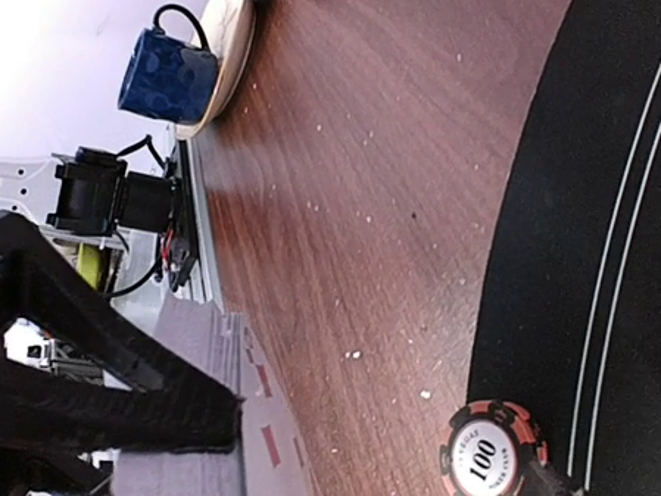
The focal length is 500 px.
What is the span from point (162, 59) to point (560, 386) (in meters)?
0.440

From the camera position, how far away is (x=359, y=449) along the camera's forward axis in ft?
0.719

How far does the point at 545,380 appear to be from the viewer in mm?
145

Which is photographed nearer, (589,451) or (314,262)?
(589,451)

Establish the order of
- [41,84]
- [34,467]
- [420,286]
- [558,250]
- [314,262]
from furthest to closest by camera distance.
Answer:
1. [41,84]
2. [314,262]
3. [420,286]
4. [558,250]
5. [34,467]

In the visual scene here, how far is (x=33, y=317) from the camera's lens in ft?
0.344

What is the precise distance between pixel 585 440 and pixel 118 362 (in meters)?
0.128

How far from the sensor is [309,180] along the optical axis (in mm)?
300

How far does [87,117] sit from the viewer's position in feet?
2.073

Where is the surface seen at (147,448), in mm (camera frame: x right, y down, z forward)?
(-32, 36, 80)

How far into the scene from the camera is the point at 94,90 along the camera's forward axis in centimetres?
61.0

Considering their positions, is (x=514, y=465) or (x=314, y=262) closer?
(x=514, y=465)

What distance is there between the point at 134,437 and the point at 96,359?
28 millimetres

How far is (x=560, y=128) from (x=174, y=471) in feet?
0.495

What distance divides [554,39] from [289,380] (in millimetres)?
223

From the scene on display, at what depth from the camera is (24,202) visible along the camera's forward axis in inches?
15.84

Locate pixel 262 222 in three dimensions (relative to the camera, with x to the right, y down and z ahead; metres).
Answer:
(-0.047, -0.017, 0.348)

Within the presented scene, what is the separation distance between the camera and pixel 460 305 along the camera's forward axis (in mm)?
184

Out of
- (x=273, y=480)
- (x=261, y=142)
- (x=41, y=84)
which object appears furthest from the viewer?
(x=41, y=84)

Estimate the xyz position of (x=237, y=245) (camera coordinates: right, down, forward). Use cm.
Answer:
(-7.1, -0.2, 38.1)

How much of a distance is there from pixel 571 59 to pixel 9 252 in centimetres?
17.8

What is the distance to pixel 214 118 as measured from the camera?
0.496 metres

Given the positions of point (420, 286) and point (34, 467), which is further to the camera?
point (420, 286)
